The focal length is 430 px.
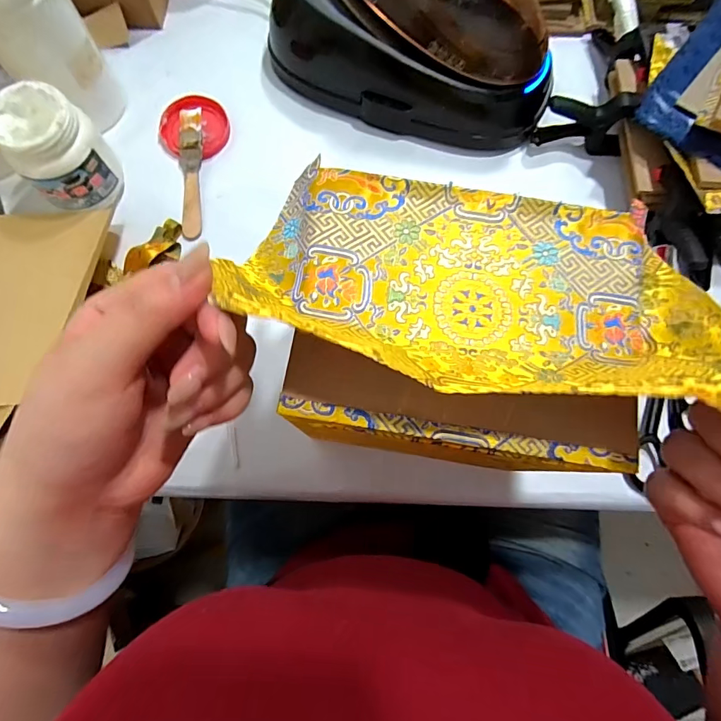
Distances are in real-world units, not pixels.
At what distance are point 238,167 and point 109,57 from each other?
19.9 cm

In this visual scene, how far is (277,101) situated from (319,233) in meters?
0.327

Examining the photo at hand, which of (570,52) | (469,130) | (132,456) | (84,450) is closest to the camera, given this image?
(84,450)

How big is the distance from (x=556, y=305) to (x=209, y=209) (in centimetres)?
35.4

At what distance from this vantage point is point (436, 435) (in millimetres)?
214

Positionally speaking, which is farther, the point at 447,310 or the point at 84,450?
the point at 447,310

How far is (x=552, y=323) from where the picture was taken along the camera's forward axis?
0.230m

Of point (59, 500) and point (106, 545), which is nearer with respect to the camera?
point (59, 500)

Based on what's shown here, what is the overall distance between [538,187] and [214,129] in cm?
34.4

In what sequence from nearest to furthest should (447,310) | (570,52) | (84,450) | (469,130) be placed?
(84,450) < (447,310) < (469,130) < (570,52)

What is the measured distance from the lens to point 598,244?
242mm

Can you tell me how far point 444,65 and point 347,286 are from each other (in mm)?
300

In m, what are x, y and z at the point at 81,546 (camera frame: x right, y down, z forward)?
(-0.133, 0.089, 0.206)

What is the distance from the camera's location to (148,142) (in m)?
0.454

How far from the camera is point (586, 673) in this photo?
20.7cm

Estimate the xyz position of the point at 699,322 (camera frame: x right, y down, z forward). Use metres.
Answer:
(0.174, -0.019, 0.222)

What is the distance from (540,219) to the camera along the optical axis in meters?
0.244

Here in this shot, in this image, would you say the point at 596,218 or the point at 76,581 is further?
the point at 596,218

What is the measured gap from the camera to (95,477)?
18.5cm

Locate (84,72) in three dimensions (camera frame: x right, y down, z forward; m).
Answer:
(-0.259, -0.270, 0.406)

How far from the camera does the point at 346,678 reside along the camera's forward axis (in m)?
0.180

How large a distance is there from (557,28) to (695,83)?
185 mm

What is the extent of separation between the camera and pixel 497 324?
0.229 m
